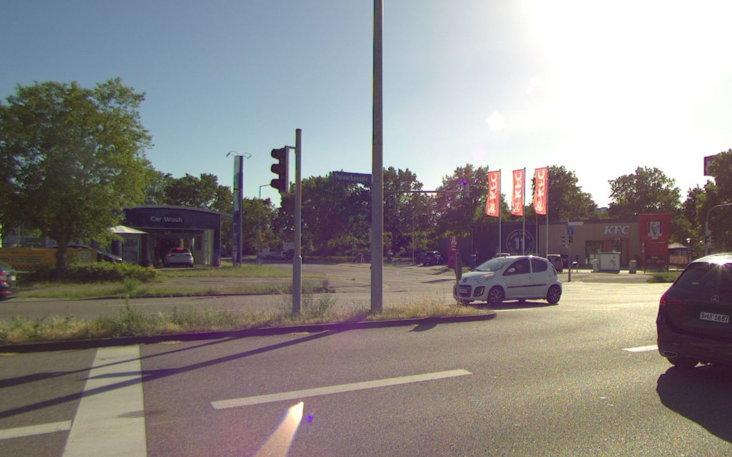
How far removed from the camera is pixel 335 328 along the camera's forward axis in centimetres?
897

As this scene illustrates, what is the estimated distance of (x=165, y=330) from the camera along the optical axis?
809 centimetres

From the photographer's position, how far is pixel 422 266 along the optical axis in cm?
5335

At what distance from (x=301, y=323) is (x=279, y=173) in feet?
8.77

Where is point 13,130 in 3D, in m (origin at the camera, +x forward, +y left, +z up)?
(21.51, 13.63, 3.66)

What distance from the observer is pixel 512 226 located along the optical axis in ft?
209

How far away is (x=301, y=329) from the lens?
8.83 meters

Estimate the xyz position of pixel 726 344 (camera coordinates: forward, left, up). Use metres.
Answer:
(4.76, -3.63, -1.12)

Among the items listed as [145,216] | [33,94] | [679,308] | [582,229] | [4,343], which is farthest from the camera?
[582,229]

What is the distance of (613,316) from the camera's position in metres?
10.6

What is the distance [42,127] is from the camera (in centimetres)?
2142

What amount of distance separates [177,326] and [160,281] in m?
14.1

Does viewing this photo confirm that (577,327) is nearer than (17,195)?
Yes

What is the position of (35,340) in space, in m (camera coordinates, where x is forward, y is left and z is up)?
(7.44, 4.49, -1.49)

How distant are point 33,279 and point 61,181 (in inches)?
362

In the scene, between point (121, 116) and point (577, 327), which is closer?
point (577, 327)

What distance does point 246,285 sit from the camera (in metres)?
21.8

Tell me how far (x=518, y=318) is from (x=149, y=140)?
20763 mm

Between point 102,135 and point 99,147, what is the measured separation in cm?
477

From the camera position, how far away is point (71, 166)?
22.0 meters

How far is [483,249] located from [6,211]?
51921mm

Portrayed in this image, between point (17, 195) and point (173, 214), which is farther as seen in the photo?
point (173, 214)

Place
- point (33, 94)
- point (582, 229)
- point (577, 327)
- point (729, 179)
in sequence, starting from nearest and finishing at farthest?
point (577, 327)
point (33, 94)
point (729, 179)
point (582, 229)
